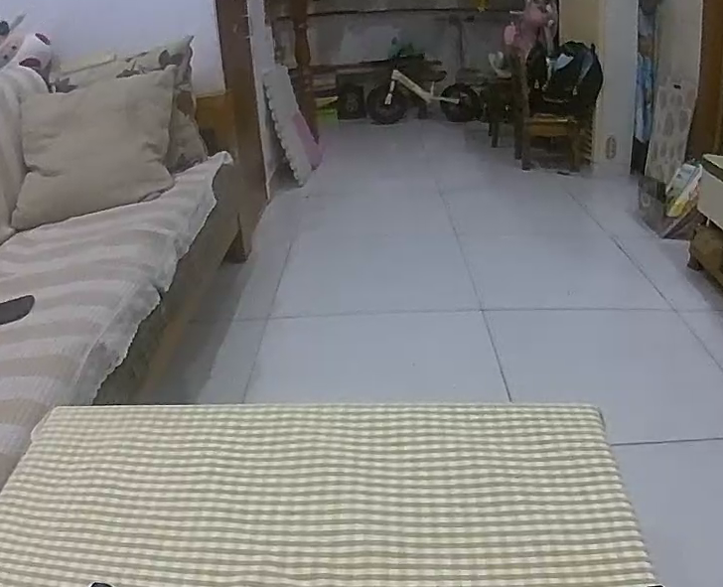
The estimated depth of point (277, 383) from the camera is 1.395 m.
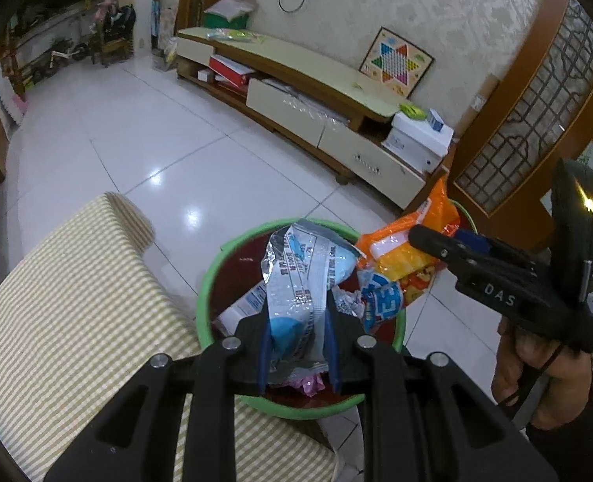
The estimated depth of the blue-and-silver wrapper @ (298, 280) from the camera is 0.106 m.
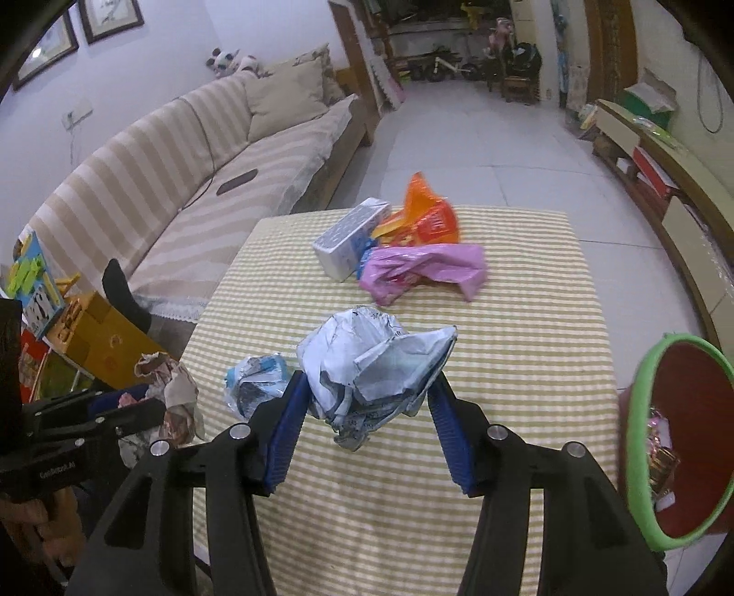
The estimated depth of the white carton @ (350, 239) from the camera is 0.320 m.
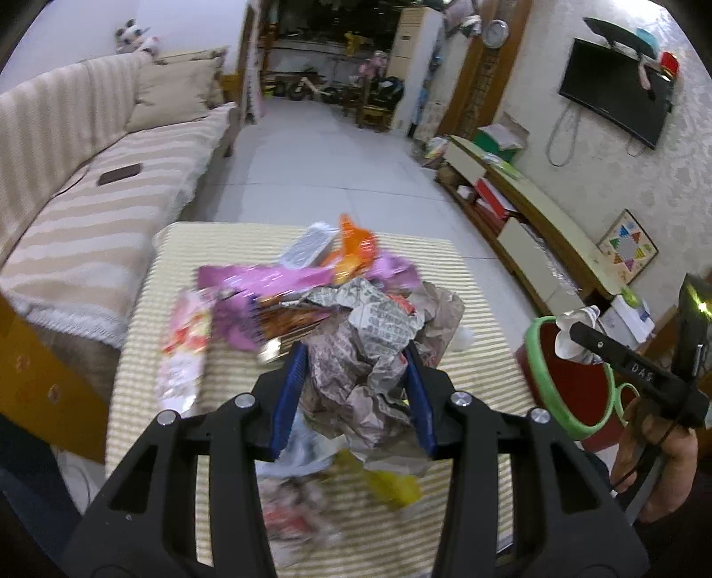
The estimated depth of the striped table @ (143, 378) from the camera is 0.217 m.
